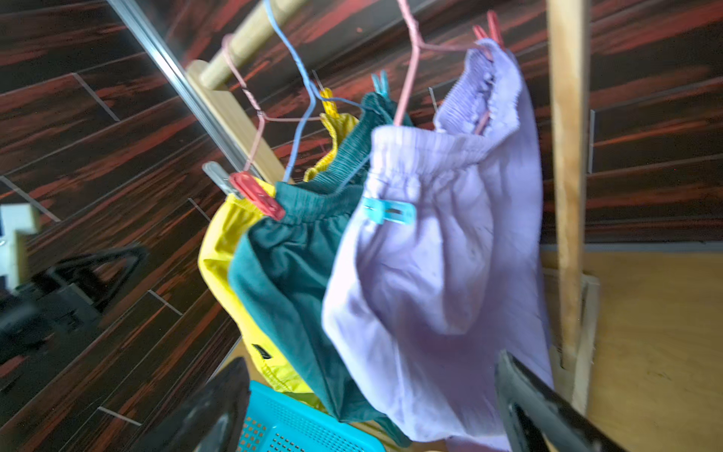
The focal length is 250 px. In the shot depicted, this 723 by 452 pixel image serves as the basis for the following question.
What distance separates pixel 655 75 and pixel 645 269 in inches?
11.71

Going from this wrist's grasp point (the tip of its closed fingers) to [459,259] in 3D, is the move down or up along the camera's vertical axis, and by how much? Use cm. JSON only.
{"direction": "up", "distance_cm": 2.1}

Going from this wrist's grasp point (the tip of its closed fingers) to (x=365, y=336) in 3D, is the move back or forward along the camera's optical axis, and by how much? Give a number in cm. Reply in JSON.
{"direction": "forward", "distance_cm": 7.6}

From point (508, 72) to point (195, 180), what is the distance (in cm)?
84.1

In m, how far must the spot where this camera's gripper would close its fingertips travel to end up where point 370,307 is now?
0.080

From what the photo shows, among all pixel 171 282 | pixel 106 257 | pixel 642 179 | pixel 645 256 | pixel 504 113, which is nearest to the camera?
pixel 504 113

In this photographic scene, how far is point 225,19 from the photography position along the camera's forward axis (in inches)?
21.79

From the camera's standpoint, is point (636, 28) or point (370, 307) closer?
point (370, 307)

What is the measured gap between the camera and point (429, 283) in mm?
207

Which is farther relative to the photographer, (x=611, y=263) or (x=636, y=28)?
(x=611, y=263)

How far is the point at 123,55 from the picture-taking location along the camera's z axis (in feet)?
2.117

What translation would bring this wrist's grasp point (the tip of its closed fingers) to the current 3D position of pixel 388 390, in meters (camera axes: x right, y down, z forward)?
(0.015, 0.062, 0.090)

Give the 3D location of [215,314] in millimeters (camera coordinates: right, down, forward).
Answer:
(-483, 272, 811)

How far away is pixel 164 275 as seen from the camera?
706 mm

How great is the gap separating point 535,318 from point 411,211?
0.284 meters

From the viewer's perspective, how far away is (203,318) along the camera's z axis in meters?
0.781

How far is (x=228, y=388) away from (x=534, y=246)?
0.390 meters

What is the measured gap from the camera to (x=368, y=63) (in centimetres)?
48.8

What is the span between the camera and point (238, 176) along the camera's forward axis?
0.240 metres

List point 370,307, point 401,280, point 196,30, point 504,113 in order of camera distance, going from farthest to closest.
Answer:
point 196,30, point 504,113, point 401,280, point 370,307

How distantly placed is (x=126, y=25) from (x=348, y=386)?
0.957 metres

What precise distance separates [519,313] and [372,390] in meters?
0.233

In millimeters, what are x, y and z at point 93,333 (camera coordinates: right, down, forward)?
(-643, 240, 594)

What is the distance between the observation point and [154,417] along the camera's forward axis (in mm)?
682

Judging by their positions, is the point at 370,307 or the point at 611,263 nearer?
the point at 370,307

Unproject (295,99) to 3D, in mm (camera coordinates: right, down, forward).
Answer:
(-170, -281, 609)

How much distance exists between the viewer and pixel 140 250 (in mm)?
341
